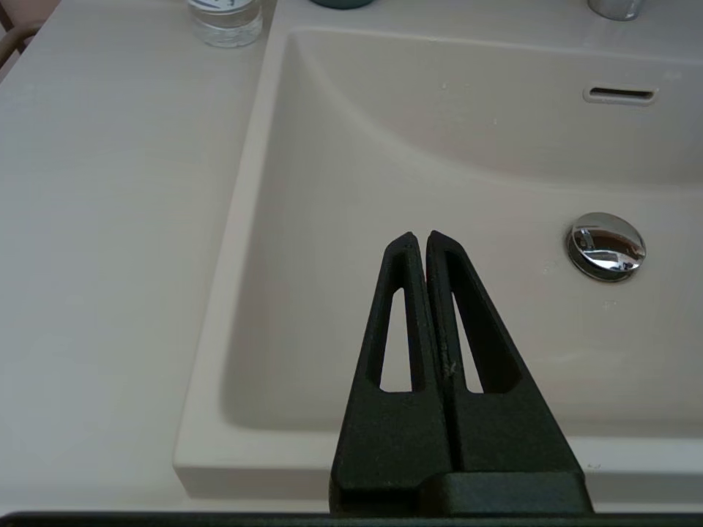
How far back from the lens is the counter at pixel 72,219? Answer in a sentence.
The range from the camera to the counter at pixel 72,219 is 34.6 centimeters.
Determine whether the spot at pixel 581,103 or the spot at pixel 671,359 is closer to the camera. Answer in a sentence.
Out of the spot at pixel 581,103 and the spot at pixel 671,359, closest to the camera is the spot at pixel 671,359.
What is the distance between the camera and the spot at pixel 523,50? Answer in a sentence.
The spot at pixel 523,50 is at a depth of 39.9 centimeters.
